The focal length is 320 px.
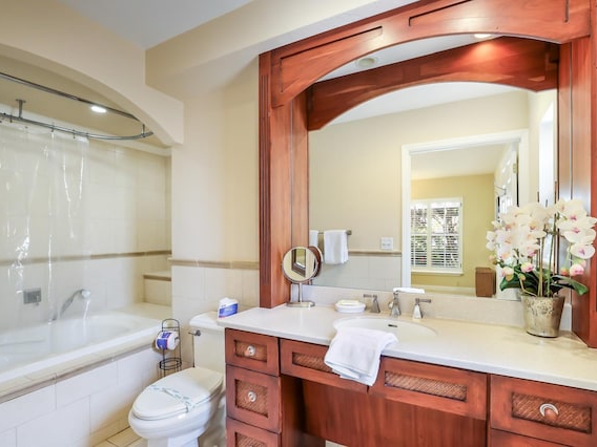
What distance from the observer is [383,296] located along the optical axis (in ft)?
5.51

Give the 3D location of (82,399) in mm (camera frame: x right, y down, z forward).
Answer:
(-1293, 1055, 1912)

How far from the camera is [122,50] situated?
1990 millimetres

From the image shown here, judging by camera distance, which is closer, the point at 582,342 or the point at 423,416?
the point at 582,342

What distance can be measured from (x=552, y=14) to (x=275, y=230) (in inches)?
59.5

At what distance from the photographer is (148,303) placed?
3.43 meters

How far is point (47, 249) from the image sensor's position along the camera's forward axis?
2492mm

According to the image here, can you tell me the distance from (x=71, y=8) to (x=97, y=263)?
2208mm

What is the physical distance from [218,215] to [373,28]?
1430 mm

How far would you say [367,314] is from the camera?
161 centimetres

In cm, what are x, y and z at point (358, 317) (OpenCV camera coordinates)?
(30, 46, 156)

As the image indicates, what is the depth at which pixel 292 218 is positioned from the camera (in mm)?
1943

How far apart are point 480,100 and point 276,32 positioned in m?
1.06

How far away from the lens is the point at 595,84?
3.63 feet

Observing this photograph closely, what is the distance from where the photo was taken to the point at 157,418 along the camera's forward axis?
58.6 inches

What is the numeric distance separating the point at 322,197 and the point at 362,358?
1042 millimetres

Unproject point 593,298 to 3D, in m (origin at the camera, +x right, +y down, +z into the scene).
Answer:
(1.03, 0.26, 1.10)

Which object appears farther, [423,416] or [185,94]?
[185,94]

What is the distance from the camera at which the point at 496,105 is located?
148 cm

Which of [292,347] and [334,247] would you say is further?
[334,247]

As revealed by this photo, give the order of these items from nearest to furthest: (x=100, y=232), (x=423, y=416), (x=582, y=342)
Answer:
1. (x=582, y=342)
2. (x=423, y=416)
3. (x=100, y=232)

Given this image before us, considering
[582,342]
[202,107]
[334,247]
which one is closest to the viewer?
[582,342]

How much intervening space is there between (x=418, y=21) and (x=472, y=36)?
286 millimetres
